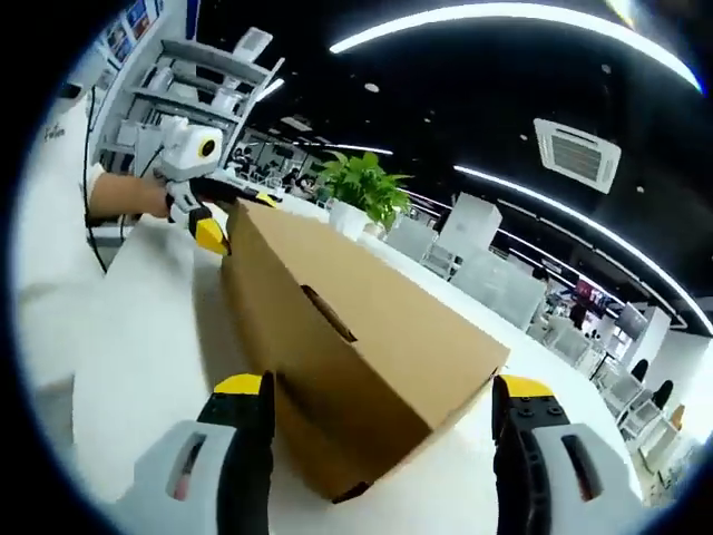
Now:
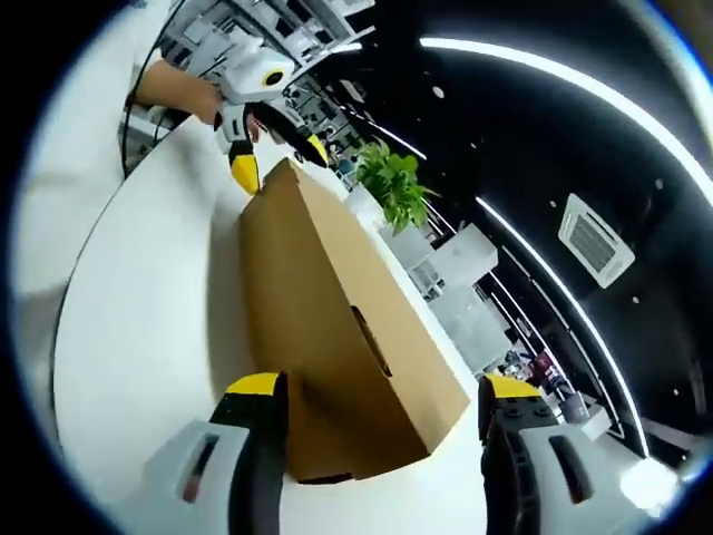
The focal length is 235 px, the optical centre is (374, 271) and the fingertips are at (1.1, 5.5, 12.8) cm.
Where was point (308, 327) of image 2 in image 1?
[282, 330]
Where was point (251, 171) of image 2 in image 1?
[214, 229]
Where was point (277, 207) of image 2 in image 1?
[241, 246]
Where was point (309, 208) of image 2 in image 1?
[261, 231]
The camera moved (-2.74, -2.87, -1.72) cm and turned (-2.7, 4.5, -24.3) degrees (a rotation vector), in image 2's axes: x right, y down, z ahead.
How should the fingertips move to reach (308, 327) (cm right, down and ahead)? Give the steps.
Same point in image 1: (282, 330)
Lens distortion: small
Corrected for the turn = (282, 330) rotated by (2.7, -4.5, 24.3) degrees = (247, 273)
Shift in x = 247 − 308 = -61 px
Pixels from centre = 247 − 374 = -127 px
Depth = (focal length × move right − pixels from centre × move ahead) ÷ shift = (235 × (-2.74) − (-127) × (-1.72)) ÷ (-61) = (-643.9 − 218.44) ÷ (-61) = -862.34 ÷ (-61) = 14.1 cm
Right of the camera ≈ -4.2 cm
Down from the camera ≈ 3.5 cm
Offset = (right, down, depth) − fingertips = (-4.2, 3.5, 14.1) − (1.1, 5.5, 12.8) = (-5.3, -2.0, 1.3) cm
Would the fingertips close on that exact spot? no
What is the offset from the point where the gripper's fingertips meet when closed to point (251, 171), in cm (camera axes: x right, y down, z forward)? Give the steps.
Same point in image 1: (214, 229)
Lens distortion: too large to triangulate
Estimated depth ≈ 19.8 cm
Right of the camera ≈ -12.5 cm
Down from the camera ≈ -10.1 cm
Offset = (right, down, depth) − fingertips = (-12.5, -10.1, 19.8) − (1.1, 5.5, 12.8) = (-13.6, -15.6, 7.0) cm
Would the fingertips close on that exact spot? no
